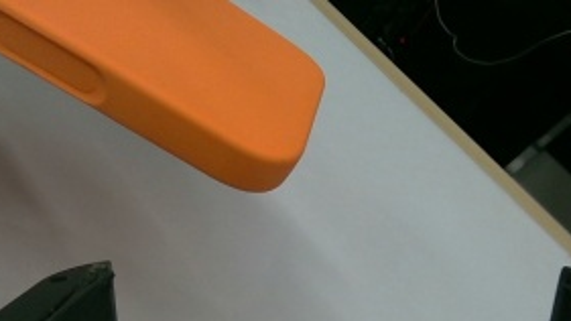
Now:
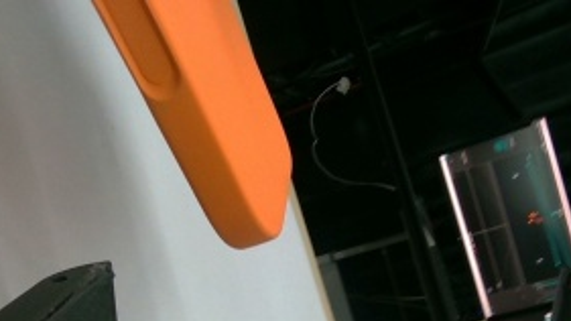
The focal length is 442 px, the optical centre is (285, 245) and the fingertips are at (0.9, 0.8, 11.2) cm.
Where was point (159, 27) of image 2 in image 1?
[61, 44]
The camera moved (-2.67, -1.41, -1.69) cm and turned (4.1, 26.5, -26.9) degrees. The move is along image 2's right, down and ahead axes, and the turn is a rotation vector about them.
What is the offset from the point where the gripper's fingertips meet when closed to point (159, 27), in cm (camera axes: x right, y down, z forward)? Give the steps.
Same point in image 1: (61, 44)
Lens distortion: small
Corrected for the turn = (61, 44) rotated by (-4.1, -26.5, 26.9) degrees = (-95, -145)
Parallax in x = -95 - 159 = -254 px
Pixels from centre = -95 - 285 = -380 px
Depth = (focal length · move right - pixels from centre · move ahead) / parallax = (442 · (-2.67) - (-380) · (-1.69)) / (-254) = (-1180.14 - 642.2) / (-254) = -1822.34 / (-254) = 7.2 cm
Right of the camera = (x - centre x) · depth / focal length = (159 - 285) · 7.2 / 442 = -2.1 cm
Down from the camera = (y - centre y) · depth / focal length = (27 - 245) · 7.2 / 442 = -3.6 cm
Offset = (right, down, depth) - fingertips = (-2.1, -3.6, 7.2) - (0.9, 0.8, 11.2) = (-3.0, -4.4, -4.0) cm
If I closed now, would that point be between the fingertips? no
